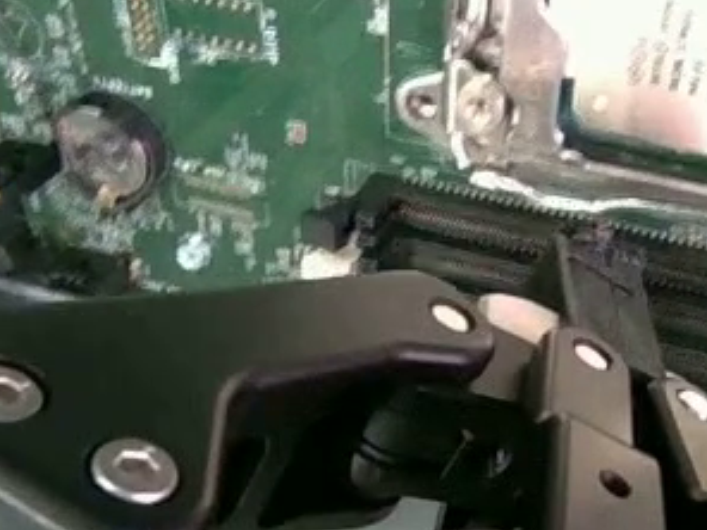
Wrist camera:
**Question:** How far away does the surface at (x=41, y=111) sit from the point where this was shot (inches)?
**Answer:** 8.3 inches

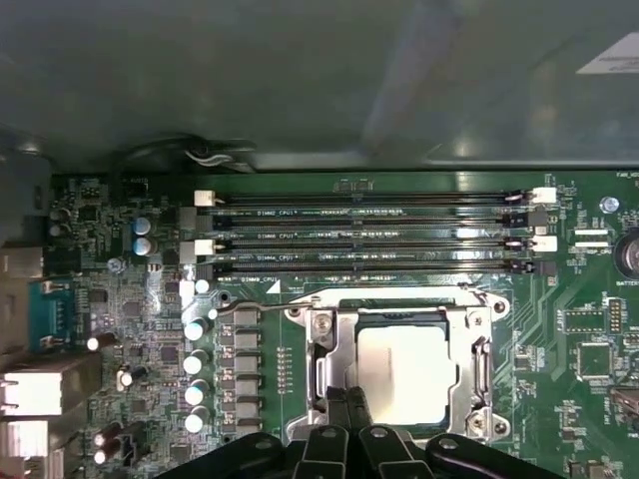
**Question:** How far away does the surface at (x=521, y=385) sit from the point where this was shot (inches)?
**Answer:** 7.1 inches

